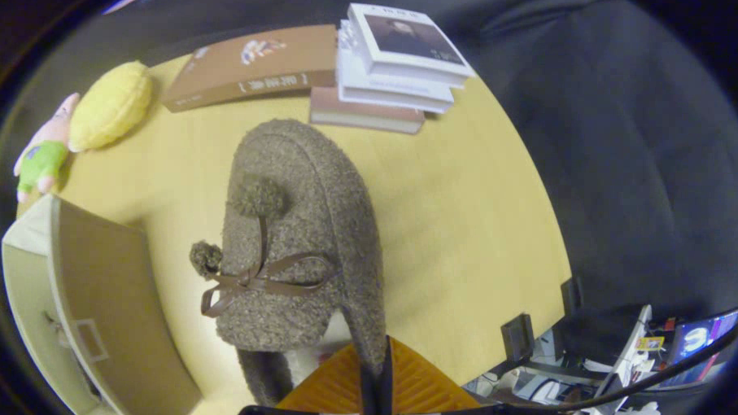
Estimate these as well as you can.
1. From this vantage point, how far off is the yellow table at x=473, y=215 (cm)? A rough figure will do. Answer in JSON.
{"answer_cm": 38}
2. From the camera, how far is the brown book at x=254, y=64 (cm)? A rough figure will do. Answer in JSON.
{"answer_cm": 31}
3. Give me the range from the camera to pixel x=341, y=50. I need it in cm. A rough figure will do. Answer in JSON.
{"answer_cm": 34}
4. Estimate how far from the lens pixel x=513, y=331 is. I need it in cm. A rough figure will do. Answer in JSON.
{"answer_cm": 32}
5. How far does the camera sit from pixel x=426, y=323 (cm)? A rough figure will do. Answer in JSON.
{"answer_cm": 30}
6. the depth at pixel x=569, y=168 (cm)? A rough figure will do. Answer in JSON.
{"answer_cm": 74}
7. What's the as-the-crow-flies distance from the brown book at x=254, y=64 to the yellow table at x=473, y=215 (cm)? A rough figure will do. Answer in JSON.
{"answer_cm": 42}
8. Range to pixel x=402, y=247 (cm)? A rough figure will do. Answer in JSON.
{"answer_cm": 33}
